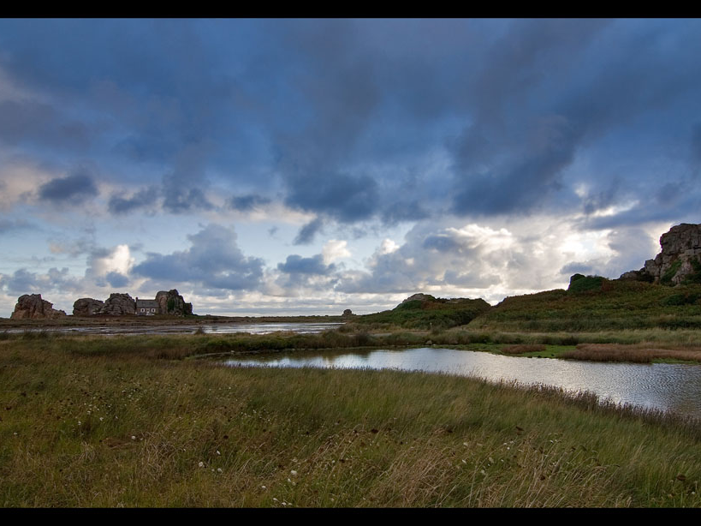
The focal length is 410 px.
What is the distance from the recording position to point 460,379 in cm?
1820

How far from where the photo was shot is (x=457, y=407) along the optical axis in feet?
36.2

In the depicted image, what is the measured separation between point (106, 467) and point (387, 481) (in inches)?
161

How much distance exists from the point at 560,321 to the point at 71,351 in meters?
54.3

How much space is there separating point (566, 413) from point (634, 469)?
481 cm

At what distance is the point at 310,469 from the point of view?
621cm

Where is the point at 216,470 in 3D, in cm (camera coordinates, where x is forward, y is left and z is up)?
(631, 204, -318)

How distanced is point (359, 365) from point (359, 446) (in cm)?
2158

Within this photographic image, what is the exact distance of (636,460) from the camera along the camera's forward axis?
24.3ft

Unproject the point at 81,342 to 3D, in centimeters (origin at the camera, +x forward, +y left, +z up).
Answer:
(3629, 2351, -696)

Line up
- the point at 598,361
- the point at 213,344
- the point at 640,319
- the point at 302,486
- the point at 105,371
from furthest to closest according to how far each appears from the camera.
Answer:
the point at 640,319 > the point at 213,344 > the point at 598,361 > the point at 105,371 > the point at 302,486

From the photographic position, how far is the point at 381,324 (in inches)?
2949

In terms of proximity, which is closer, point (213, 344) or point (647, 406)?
point (647, 406)

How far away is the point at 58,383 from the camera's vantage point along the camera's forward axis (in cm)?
1165

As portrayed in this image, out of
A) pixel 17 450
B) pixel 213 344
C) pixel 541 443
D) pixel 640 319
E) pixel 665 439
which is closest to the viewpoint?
pixel 17 450

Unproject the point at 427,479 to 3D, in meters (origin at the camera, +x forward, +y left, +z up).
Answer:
(5.43, -1.03, -2.88)

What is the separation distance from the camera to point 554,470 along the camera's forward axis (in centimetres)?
595

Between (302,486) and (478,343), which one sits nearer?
(302,486)

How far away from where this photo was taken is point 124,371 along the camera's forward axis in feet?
50.0

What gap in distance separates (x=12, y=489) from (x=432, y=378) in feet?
50.3

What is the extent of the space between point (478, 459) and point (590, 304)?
6983cm

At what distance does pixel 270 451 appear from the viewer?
295 inches

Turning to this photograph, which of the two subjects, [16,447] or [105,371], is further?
[105,371]
